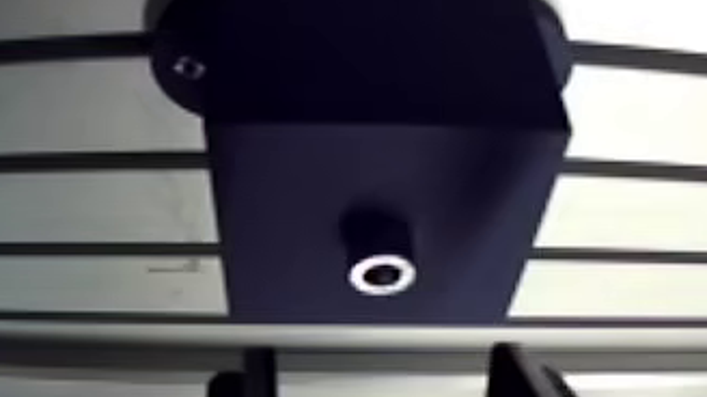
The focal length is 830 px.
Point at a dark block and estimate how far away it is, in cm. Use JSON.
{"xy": [386, 117], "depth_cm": 15.8}
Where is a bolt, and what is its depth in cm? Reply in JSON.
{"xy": [380, 270], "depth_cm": 18.9}
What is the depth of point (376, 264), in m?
0.19
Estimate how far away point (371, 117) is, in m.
0.16
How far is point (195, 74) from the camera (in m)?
0.23
